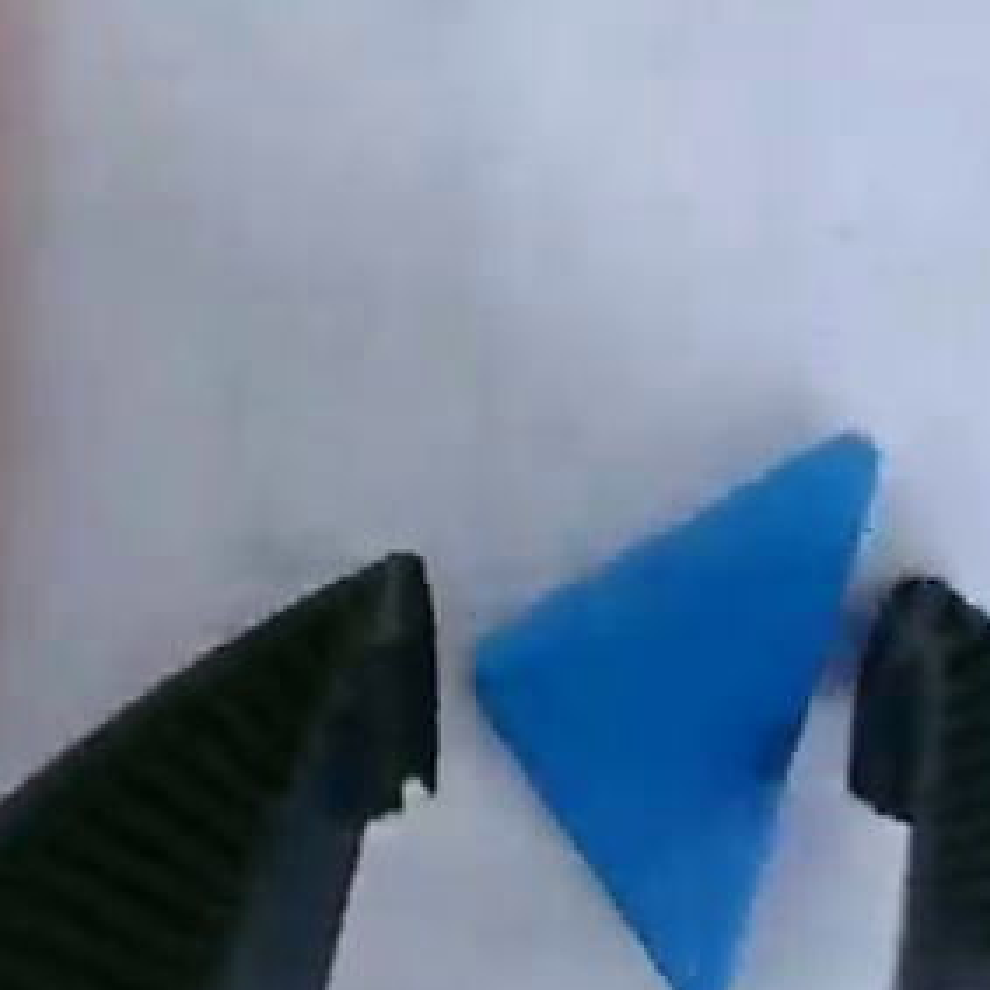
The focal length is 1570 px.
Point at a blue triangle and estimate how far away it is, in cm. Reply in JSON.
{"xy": [687, 694], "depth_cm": 11.4}
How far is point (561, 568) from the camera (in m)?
0.120
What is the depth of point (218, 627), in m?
0.124
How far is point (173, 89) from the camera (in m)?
0.113
